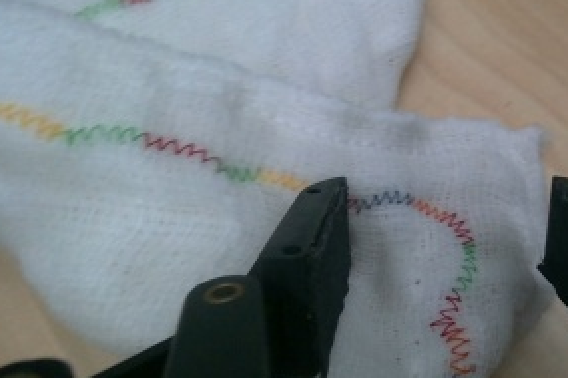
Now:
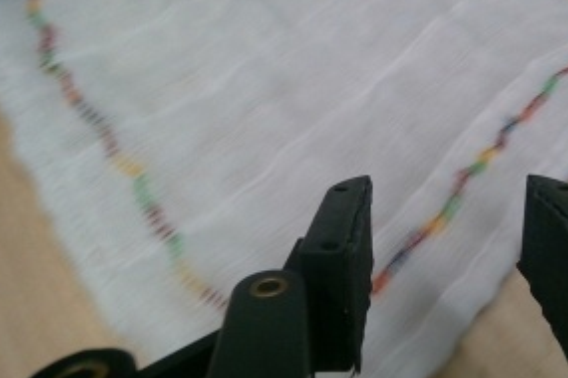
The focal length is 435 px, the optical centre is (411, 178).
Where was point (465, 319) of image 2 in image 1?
out of view
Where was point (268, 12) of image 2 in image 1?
out of view
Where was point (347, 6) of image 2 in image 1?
out of view
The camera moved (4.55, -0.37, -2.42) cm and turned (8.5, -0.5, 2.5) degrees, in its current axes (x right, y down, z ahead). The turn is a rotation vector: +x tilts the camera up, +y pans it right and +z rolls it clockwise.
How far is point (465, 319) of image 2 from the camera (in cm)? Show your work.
Match in image 1: out of view, so can't triangulate
Depth: about 14.0 cm
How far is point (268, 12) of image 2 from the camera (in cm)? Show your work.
Match in image 1: out of view, so can't triangulate
Depth: about 19.6 cm
